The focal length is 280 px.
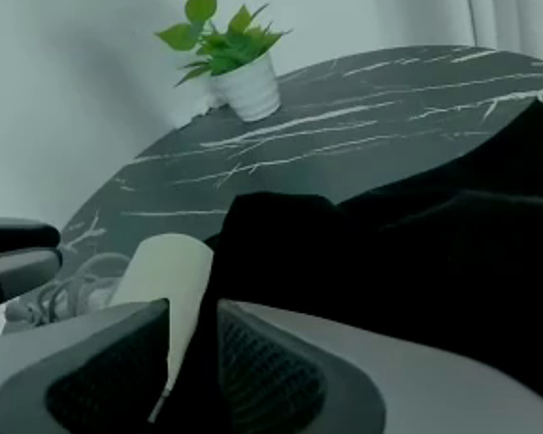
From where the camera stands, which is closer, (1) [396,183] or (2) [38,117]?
(1) [396,183]

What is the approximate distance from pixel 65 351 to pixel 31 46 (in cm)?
60.6

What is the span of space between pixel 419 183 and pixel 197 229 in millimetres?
222

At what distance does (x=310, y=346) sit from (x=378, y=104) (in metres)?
0.360

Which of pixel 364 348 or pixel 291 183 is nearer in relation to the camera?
pixel 364 348

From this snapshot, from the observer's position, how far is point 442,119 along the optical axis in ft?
0.968

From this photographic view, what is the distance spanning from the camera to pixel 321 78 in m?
0.497

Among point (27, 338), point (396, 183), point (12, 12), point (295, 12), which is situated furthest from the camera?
point (295, 12)

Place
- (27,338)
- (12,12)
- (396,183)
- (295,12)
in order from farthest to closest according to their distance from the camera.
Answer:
(295,12) > (12,12) > (396,183) > (27,338)

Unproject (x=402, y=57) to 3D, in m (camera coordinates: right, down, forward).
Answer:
(0.235, -0.256, 0.439)

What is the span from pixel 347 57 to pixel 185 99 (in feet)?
1.165

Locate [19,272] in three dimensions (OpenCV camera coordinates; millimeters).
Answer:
(-167, 46, 147)

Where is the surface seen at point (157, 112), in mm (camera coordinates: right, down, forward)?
(-242, -227, 554)

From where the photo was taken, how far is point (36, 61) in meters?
0.370

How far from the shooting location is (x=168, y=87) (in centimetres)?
54.2

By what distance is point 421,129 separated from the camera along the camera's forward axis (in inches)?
11.74

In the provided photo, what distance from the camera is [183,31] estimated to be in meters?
0.393

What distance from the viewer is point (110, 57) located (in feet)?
1.469

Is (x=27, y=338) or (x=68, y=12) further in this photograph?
(x=68, y=12)

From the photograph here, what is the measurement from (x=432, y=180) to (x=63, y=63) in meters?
0.617

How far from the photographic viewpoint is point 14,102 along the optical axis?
37.9cm

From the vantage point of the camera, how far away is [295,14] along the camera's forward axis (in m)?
0.610

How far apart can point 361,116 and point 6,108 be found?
63.6 centimetres
